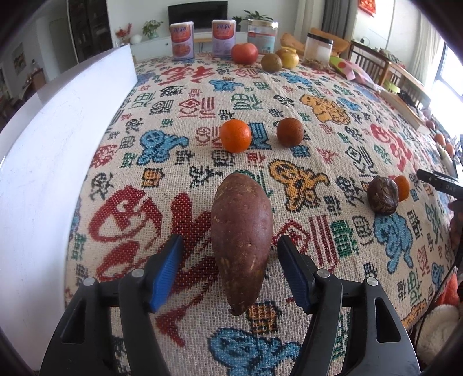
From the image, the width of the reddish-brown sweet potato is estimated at 3.3 centimetres.
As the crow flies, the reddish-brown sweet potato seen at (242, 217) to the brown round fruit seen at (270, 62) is 37.5 centimetres.
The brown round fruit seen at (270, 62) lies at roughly 30.8 centimetres from the camera.
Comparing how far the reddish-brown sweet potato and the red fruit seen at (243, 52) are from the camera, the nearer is the reddish-brown sweet potato.
